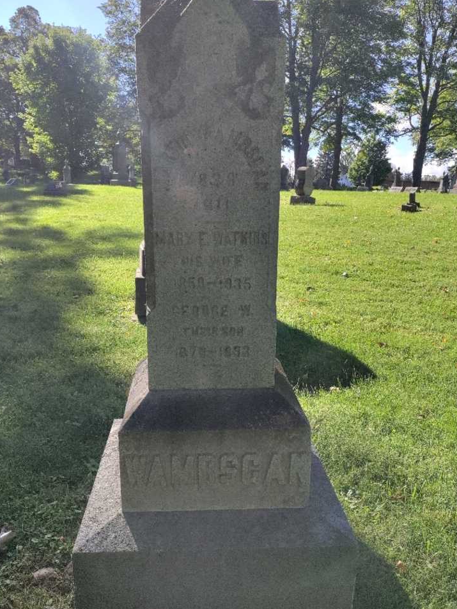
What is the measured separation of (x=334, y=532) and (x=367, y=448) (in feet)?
4.74

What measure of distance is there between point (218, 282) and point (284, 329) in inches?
148

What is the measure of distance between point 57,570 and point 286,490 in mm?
1367

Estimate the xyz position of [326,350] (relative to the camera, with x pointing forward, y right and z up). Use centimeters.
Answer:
(541, 111, -52)

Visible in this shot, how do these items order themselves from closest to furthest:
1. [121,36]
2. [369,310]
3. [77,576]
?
[77,576] < [369,310] < [121,36]

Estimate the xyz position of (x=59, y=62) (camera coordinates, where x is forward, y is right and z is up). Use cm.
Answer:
(2996, -1070, 1535)

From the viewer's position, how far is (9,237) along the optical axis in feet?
38.5

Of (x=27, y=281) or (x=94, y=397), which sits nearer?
(x=94, y=397)

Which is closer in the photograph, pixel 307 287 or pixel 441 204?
pixel 307 287

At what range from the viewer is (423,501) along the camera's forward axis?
3.13 metres

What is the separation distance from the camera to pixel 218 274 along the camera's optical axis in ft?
7.71

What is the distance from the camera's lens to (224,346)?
2.44 metres

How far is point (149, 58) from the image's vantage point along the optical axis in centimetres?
209

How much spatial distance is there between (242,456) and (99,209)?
1517 centimetres

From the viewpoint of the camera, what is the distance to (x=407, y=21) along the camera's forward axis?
112 ft

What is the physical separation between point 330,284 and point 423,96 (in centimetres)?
3405

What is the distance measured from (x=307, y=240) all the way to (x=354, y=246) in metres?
1.13

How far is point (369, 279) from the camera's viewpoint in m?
8.33

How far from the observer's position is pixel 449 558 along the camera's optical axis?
273 cm

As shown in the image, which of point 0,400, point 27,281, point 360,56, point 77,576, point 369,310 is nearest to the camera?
point 77,576

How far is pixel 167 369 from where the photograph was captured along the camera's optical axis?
2454mm

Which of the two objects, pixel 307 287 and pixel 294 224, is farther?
pixel 294 224

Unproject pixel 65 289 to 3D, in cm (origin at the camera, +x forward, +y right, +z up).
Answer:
(762, -261, 24)
